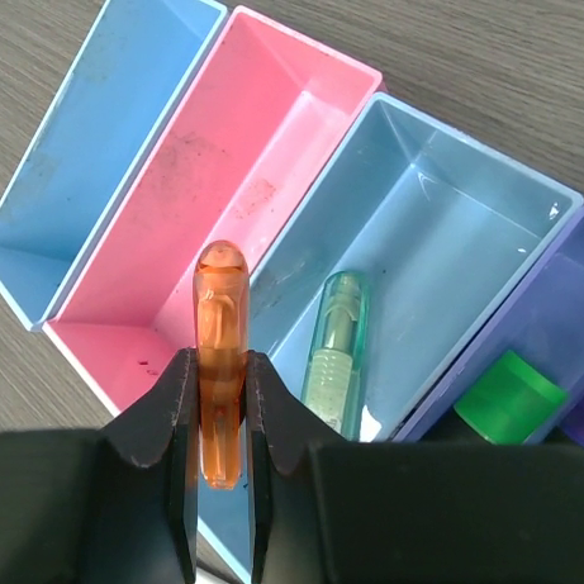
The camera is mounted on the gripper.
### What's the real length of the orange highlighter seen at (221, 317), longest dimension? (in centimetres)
around 6.3 cm

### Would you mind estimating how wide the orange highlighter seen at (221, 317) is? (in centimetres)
around 1.2 cm

